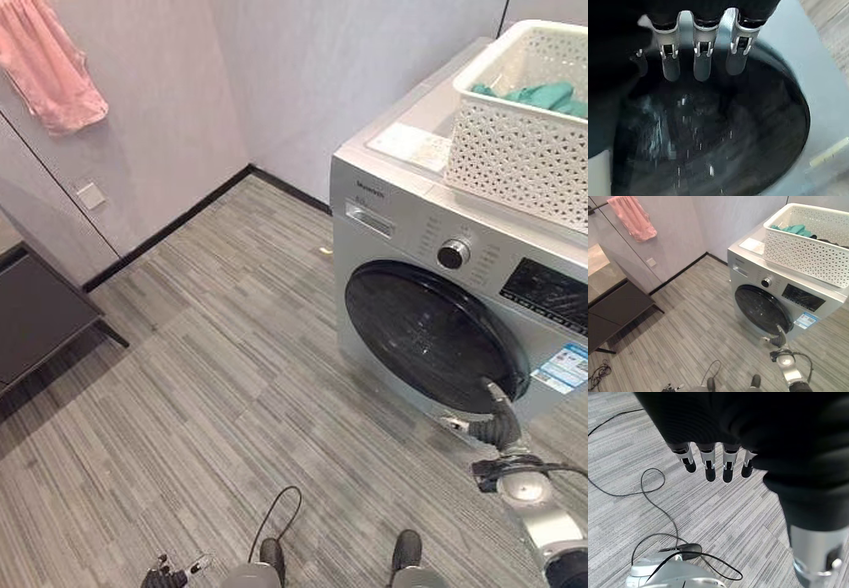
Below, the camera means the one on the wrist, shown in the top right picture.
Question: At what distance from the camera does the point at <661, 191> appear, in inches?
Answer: I'd say 13.9 inches.

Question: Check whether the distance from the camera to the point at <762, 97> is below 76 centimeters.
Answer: yep

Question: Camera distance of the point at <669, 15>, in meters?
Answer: About 0.095 meters from the camera.

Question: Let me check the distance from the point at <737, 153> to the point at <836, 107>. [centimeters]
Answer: That's roughly 18.1 centimeters.

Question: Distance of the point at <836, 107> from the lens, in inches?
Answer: Roughly 15.8 inches from the viewpoint.

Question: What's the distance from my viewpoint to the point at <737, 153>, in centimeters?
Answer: Somewhere near 35.2 centimeters.

